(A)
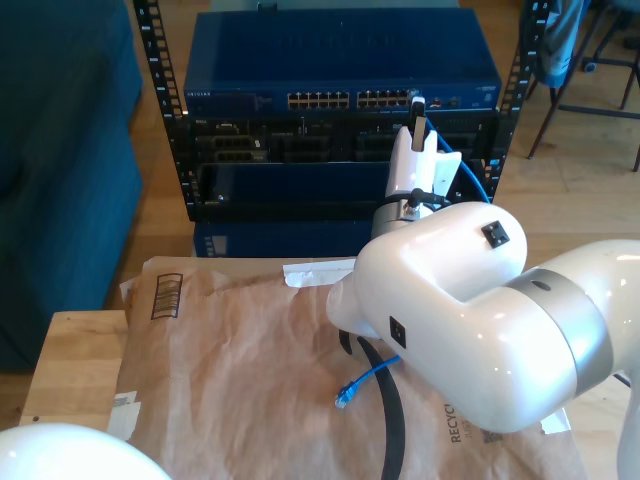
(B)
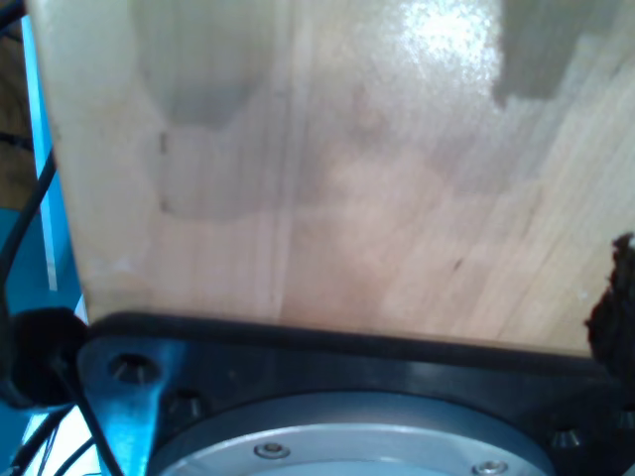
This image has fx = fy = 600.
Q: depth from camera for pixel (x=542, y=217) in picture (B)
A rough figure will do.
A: 12 centimetres.
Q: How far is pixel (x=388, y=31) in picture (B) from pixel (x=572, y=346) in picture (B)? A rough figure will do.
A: 9 centimetres.
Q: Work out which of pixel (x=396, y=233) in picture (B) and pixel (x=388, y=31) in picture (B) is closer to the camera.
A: Pixel (x=388, y=31) in picture (B).
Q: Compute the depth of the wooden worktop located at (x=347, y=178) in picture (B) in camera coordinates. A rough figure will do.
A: 11 centimetres.
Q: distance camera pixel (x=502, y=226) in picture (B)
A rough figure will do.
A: 12 centimetres.
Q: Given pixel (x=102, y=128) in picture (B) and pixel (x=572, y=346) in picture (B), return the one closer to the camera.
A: Pixel (x=102, y=128) in picture (B).
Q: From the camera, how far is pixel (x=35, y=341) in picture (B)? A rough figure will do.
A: 15 centimetres.
